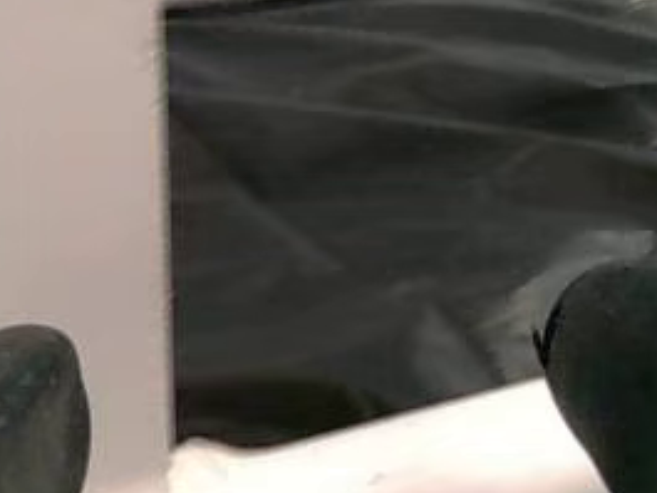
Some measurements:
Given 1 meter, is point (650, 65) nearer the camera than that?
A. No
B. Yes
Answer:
B
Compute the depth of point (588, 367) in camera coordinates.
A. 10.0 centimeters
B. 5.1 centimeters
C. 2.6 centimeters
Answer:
A
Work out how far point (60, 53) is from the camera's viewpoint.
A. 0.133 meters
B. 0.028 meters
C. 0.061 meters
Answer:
A
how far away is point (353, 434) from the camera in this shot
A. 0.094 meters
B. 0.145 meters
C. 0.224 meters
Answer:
C
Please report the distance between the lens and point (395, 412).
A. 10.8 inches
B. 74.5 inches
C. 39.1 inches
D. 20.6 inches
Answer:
A
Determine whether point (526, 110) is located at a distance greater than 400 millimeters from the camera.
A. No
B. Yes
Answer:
B
